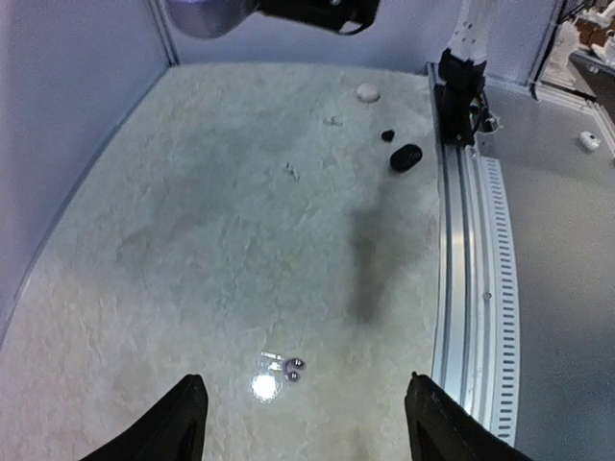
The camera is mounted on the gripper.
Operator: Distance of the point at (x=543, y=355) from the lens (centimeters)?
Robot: Maybe 34.9 centimeters.
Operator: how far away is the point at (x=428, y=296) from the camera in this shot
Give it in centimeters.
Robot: The camera is 41.8 centimeters from the point at (x=428, y=296).
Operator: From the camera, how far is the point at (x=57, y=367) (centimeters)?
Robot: About 38.3 centimeters from the camera.
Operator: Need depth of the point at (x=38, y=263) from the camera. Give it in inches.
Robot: Its depth is about 19.4 inches.
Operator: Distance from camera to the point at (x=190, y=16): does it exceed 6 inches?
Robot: no
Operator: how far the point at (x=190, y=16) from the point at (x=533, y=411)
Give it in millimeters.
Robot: Around 517 millimeters.
